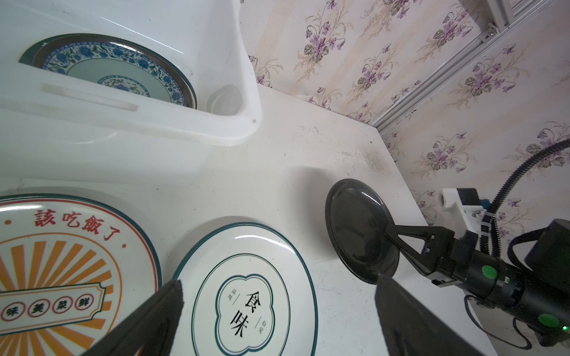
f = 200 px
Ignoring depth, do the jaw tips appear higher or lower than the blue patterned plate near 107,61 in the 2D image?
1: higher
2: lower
2
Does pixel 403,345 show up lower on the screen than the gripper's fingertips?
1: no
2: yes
2
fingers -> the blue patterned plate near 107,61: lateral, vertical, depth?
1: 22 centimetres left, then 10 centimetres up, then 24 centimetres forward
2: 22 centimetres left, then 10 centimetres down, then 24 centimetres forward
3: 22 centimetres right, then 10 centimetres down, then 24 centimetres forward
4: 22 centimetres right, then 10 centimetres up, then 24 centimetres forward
1
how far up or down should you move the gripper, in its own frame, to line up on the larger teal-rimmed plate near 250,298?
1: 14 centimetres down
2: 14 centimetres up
1
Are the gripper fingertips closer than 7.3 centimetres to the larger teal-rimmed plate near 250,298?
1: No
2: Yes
1
